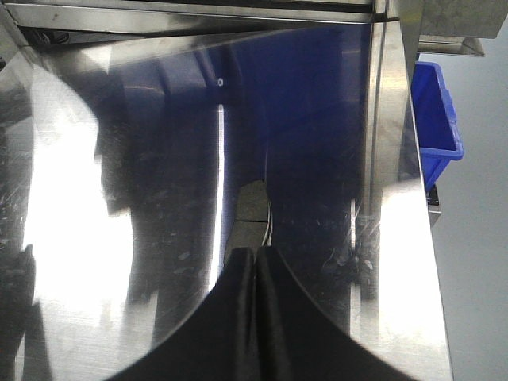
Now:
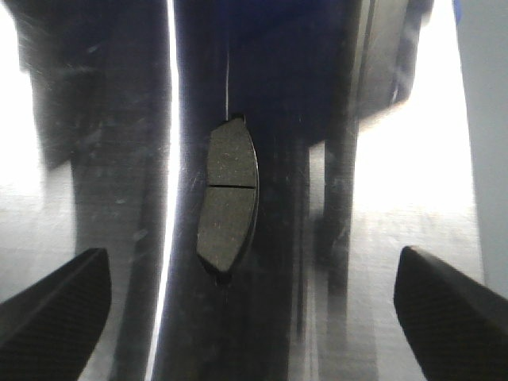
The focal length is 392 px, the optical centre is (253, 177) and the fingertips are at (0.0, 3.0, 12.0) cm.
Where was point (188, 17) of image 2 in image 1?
[232, 124]
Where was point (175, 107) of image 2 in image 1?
[221, 176]
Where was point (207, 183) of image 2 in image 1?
[235, 219]
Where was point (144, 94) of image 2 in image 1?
[198, 169]
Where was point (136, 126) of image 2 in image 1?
[191, 188]
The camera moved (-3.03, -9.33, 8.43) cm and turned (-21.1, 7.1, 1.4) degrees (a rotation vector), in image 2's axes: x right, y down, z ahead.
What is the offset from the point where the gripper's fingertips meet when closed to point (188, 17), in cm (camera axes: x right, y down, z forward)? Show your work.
Same point in image 1: (232, 124)
Lens distortion: small
Corrected for the turn = (232, 124) rotated by (21.1, -7.1, -1.4) degrees = (173, -40)
Disparity in y = -40 − 17 = -57 px
Pixels from centre = -40 − 177 = -217 px
Depth = (focal length × move down − pixels from centre × move ahead) / disparity = (392 × (-9.33) − (-217) × 8.43) / (-57) = (-3657.36 − (-1829.31)) / (-57) = -1828.05 / (-57) = 32.1 cm
Right of the camera = (x − centre x) × depth / focal length = (188 − 253) × 32.1 / 392 = -5.3 cm
Down from the camera = (y − centre y) × depth / focal length = (17 − 177) × 32.1 / 392 = -13.1 cm
Offset = (right, down, depth) − fingertips = (-5.3, -13.1, 32.1) − (0.0, 3.0, 12.0) = (-5.3, -16.1, 20.1) cm
Would the fingertips close on that exact spot? no
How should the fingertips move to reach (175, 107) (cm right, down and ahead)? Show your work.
Same point in image 1: (221, 176)
Lens distortion: small
Corrected for the turn = (221, 176) rotated by (21.1, -7.1, -1.4) degrees = (165, 24)
Disparity in y = 24 − 107 = -83 px
Pixels from centre = 24 − 177 = -153 px
Depth = (focal length × move down − pixels from centre × move ahead) / disparity = (392 × (-9.33) − (-153) × 8.43) / (-83) = (-3657.36 − (-1289.79)) / (-83) = -2367.57 / (-83) = 28.5 cm
Right of the camera = (x − centre x) × depth / focal length = (175 − 253) × 28.5 / 392 = -5.7 cm
Down from the camera = (y − centre y) × depth / focal length = (107 − 177) × 28.5 / 392 = -5.1 cm
Offset = (right, down, depth) − fingertips = (-5.7, -5.1, 28.5) − (0.0, 3.0, 12.0) = (-5.7, -8.1, 16.5) cm
Would the fingertips close on that exact spot? no
